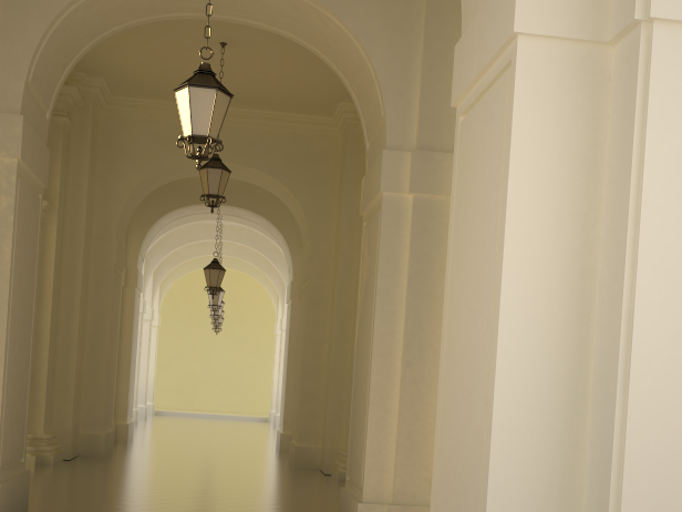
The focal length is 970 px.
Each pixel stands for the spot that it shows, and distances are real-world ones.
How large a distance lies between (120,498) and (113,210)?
7448 millimetres

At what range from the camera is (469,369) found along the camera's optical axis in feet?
19.3

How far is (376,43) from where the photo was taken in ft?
33.4

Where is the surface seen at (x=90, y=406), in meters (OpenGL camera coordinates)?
(-4.61, -2.75, -17.57)

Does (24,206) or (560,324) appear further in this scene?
(24,206)

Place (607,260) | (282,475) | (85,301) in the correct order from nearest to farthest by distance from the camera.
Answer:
(607,260), (282,475), (85,301)

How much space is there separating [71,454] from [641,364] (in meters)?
13.5

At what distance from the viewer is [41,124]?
1067 cm

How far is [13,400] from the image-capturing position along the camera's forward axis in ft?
32.2

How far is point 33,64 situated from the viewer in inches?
391

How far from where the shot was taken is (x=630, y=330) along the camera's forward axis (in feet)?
16.6

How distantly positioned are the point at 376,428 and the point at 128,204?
405 inches

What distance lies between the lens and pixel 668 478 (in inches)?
195

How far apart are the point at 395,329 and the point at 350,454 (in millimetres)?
1791

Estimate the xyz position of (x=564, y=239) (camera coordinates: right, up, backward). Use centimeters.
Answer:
(124, 8, -546)

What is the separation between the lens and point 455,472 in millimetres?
5970

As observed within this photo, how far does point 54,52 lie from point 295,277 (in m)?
12.9

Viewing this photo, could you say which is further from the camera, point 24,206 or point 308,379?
point 308,379

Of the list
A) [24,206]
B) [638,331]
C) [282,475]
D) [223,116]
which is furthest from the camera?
[282,475]

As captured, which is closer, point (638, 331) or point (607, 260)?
point (638, 331)

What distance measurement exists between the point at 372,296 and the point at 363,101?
2.32 meters

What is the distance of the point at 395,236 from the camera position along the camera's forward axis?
9.96 meters

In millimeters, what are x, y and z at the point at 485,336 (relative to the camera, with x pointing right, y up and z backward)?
(835, -466, -5603)
